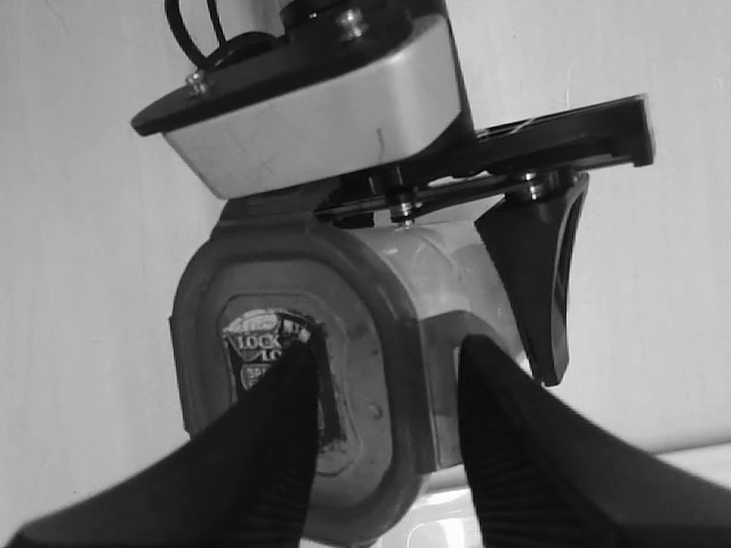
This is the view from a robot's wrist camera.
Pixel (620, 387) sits 318 mm from the camera.
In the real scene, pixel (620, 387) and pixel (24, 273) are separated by 331 mm, point to point.
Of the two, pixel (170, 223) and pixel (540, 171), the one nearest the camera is pixel (540, 171).
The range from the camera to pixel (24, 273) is 302 mm.
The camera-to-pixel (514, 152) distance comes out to 141 mm.
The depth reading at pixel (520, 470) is 75 mm.
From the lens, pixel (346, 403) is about 140 mm away.
